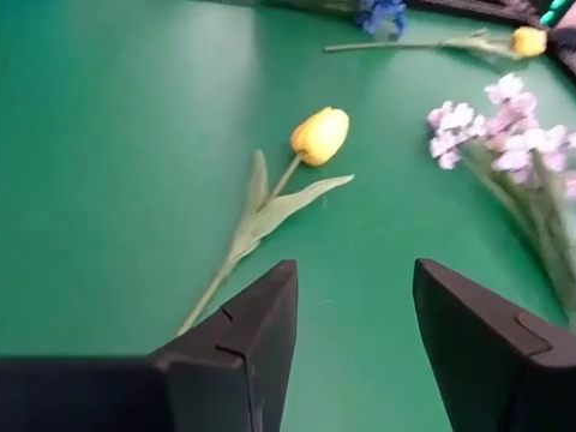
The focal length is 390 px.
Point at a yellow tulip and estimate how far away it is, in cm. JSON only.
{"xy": [318, 136], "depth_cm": 28.2}
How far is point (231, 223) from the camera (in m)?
0.255
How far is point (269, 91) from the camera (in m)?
0.347
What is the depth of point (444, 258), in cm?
28.4
